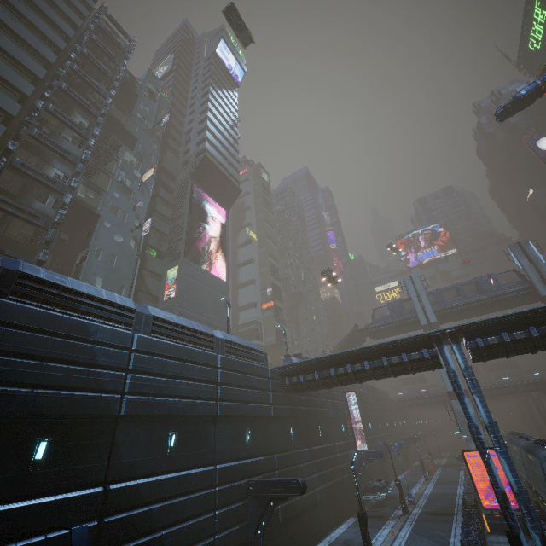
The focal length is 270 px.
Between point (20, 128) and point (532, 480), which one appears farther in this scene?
point (20, 128)

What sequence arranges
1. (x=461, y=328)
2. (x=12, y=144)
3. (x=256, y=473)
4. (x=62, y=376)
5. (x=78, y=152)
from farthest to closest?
(x=78, y=152) > (x=12, y=144) > (x=461, y=328) > (x=256, y=473) > (x=62, y=376)

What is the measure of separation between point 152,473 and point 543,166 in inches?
4413

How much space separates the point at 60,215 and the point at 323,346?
67672mm

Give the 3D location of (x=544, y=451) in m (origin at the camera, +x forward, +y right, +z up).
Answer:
(20.64, 20.54, -13.51)

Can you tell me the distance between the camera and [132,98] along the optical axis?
40969mm

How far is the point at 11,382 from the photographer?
29.6ft

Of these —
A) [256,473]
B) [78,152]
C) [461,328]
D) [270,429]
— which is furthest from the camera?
[78,152]

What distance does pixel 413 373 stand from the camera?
1953 cm

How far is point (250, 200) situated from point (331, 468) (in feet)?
223

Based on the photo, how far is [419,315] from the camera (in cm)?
4075

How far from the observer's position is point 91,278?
2525 cm

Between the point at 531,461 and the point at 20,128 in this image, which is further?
the point at 20,128

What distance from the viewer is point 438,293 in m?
41.6

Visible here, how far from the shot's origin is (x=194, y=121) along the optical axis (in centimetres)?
5006

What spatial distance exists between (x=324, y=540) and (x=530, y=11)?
102 m

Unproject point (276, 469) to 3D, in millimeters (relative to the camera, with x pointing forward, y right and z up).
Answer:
(19156, 269, -13798)

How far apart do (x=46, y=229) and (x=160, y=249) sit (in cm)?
1447

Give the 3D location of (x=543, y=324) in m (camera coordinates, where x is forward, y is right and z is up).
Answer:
(15.96, 15.84, -3.02)

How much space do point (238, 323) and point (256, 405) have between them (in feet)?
142

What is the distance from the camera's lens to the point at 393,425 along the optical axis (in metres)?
52.8

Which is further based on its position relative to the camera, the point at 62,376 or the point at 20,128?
the point at 20,128

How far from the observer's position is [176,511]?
12109 mm
